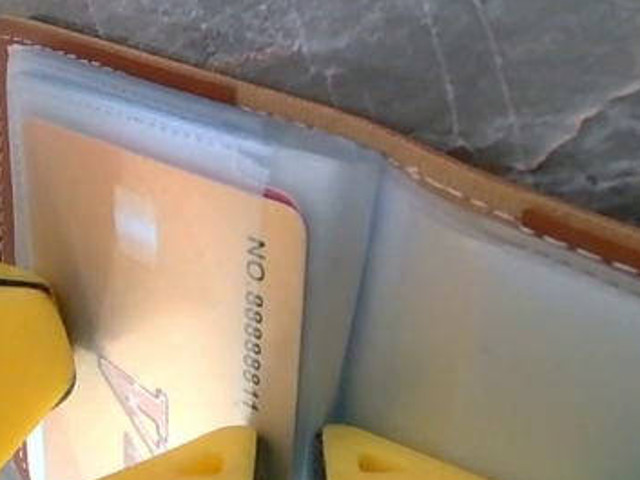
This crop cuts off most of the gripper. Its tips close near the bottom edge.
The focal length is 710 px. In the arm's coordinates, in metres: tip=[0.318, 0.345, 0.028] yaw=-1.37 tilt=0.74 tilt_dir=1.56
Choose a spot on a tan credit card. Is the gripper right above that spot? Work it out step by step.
Tan credit card: at (158, 308)
Going straight down, the gripper lands at: (294, 459)
Offset right in the picture ≈ -0.021 m
Offset up in the picture ≈ 0.017 m
Picture right, in the arm's axes = (cos(yaw), sin(yaw)) = (cos(-1.37), sin(-1.37)) = (0.199, -0.980)
Picture up, in the arm's axes = (-sin(yaw), cos(yaw)) = (0.980, 0.199)
Move = offset right × picture right + offset up × picture up = -0.021 × (0.199, -0.980) + 0.017 × (0.980, 0.199) = (0.012, 0.024) m
New position = tip + move = (0.318, 0.345) + (0.012, 0.024) = (0.330, 0.369) m
Length of the move = √(0.012² + 0.024²) = 0.027 m
Lined up (within 0.02 m)? 0.027 ≥ 0.02, so no
